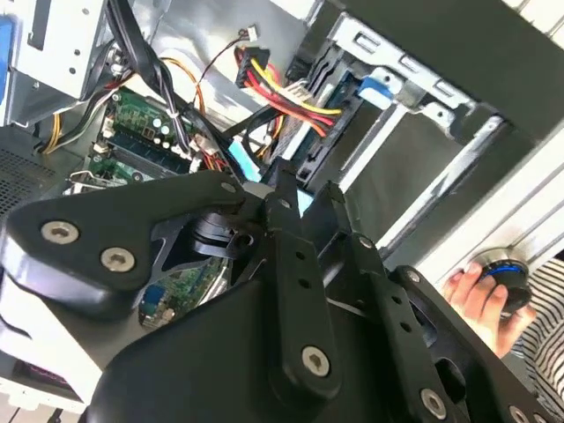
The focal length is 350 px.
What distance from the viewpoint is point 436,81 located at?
0.17 meters

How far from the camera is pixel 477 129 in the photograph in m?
0.18

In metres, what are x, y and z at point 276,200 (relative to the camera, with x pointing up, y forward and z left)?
(0.003, 0.122, 0.001)

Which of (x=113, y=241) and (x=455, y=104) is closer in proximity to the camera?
(x=113, y=241)

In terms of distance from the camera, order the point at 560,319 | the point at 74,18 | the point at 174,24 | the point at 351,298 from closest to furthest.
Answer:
the point at 351,298 < the point at 74,18 < the point at 174,24 < the point at 560,319

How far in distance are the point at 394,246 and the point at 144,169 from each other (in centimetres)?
25.4

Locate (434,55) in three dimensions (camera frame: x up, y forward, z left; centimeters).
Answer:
(7.0, 15.7, -7.0)

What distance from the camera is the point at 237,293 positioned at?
0.08 metres

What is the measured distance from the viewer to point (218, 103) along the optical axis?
0.34 meters

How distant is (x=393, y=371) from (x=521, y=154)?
0.532ft

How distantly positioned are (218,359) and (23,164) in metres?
0.35

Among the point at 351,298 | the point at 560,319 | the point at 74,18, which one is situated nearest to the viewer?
the point at 351,298

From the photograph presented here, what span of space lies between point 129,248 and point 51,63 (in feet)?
0.51

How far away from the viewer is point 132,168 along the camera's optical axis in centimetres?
36.6

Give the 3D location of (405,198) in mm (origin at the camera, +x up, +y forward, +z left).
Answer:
(8, 260, -93)

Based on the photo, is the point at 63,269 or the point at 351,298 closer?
the point at 63,269

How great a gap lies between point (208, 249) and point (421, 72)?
132 millimetres

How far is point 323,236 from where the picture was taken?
135 millimetres

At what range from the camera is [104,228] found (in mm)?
73

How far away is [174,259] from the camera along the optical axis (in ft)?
0.33

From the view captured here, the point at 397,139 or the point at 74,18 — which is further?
the point at 397,139

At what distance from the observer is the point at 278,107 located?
19.7 centimetres

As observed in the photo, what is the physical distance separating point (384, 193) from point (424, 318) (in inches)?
7.89
